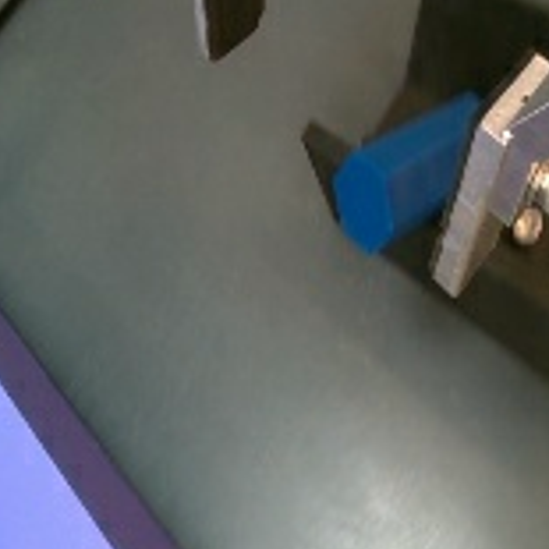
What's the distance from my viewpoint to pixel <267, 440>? 22.3 cm.
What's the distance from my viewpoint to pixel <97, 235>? 28.9 cm.
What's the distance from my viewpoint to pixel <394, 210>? 14.7 cm.
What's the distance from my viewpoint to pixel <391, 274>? 22.6 cm.
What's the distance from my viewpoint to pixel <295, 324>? 23.5 cm.
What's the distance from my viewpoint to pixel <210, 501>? 22.3 cm.
